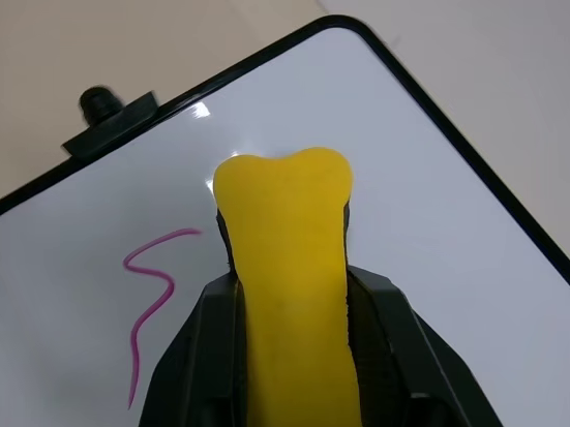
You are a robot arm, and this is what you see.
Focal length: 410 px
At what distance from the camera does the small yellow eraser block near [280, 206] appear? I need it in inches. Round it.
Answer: 4 inches
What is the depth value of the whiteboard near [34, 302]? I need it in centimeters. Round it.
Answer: 11 centimeters
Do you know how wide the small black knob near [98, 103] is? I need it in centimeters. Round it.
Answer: 1 centimeter
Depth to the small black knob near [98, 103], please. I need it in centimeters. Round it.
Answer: 12 centimeters
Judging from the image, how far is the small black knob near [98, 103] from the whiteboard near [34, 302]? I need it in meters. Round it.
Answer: 0.06 meters
